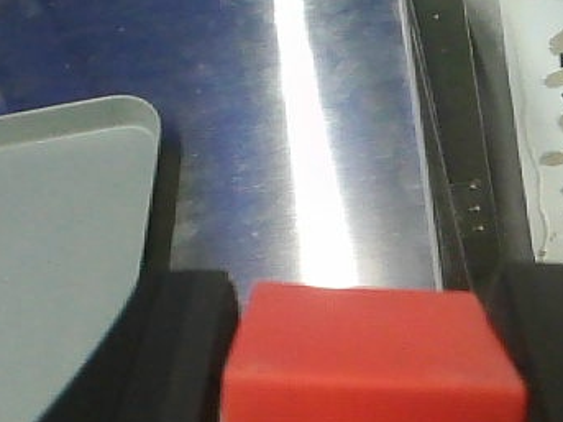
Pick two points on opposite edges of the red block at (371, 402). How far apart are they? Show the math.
Physical size ~ 3.3 cm
Endpoints: (222, 402), (527, 402)
Size in the image = 527 - 222 = 305 px
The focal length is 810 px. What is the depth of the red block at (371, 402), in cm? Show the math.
Distance = focal length * physical size / size in the image = 810 * 3.3 / 305 = 8.8 cm
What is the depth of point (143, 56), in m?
0.50
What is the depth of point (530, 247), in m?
1.19
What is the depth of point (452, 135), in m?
0.93
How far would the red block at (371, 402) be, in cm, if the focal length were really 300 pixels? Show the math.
Distance = focal length * physical size / size in the image = 300 * 3.3 / 305 = 3.2 cm
